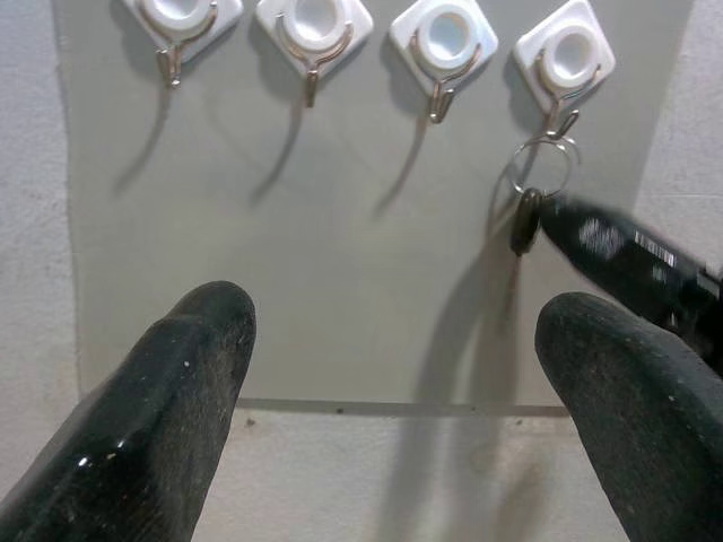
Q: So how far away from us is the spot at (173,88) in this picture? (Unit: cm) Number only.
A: 21.7
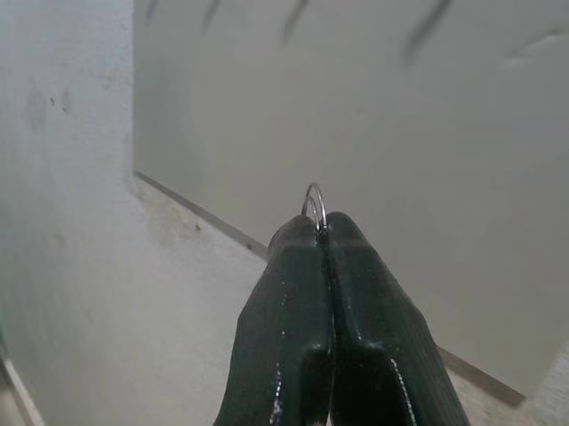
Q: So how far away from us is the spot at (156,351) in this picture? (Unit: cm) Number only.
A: 33.7
